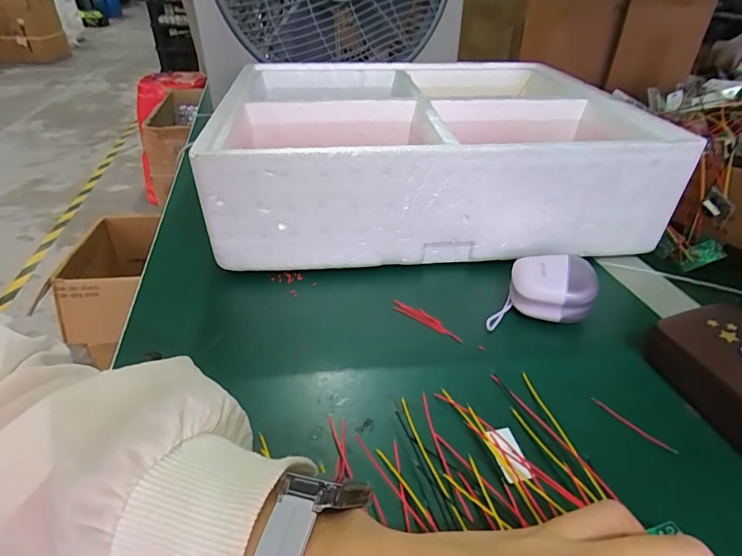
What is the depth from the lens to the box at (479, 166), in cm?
46.0
